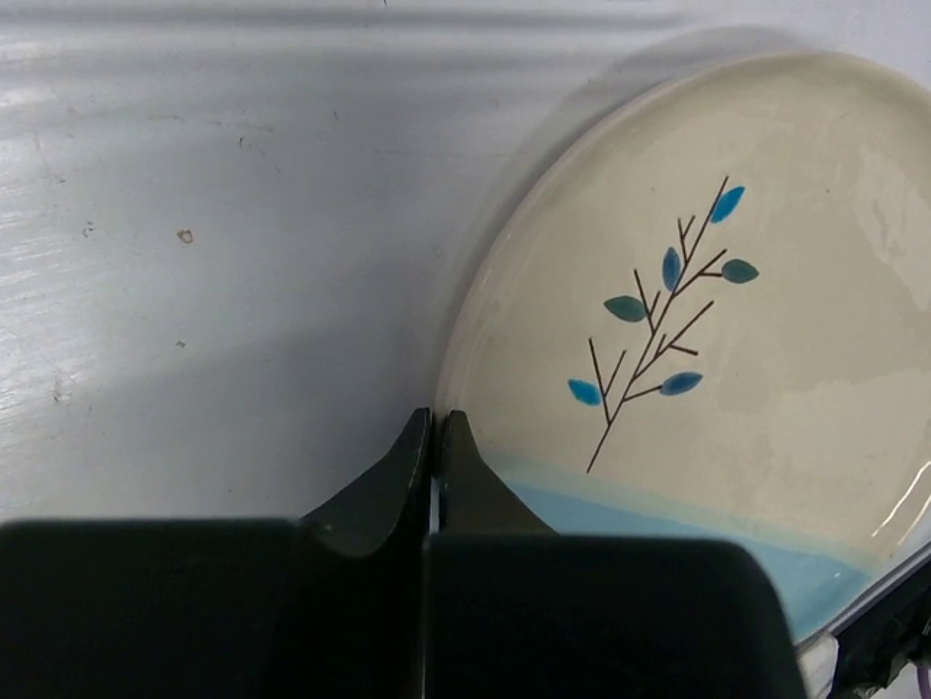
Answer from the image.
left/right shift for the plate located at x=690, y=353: 7.6 centimetres to the right
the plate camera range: 17.5 centimetres
